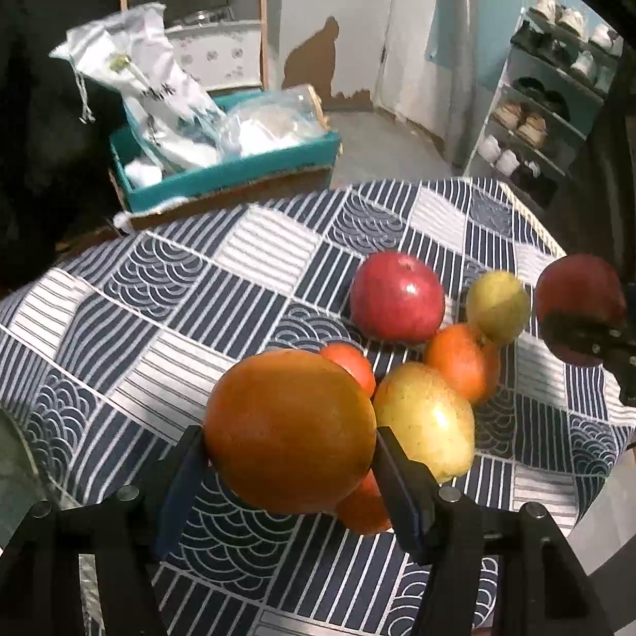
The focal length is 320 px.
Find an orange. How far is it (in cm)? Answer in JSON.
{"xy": [289, 423], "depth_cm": 9.5}
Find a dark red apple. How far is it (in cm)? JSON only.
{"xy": [396, 299], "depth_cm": 20.2}
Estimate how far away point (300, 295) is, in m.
0.263
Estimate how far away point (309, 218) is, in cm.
28.7
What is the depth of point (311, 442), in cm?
9.4
